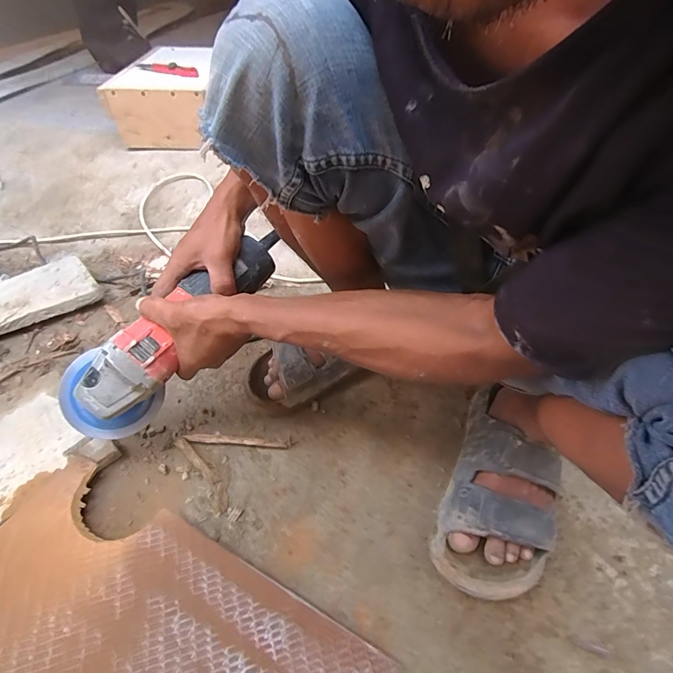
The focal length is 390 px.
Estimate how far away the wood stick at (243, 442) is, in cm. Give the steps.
Opposite edges: (181, 437), (291, 444)
True size: about 14.2 cm
Size in the image = sqrt((291 - 181)^2 + (444 - 437)^2) = 110 px
Depth = focal length * true size / size in the image = 390 * 14.2 / 110 = 50.3 cm
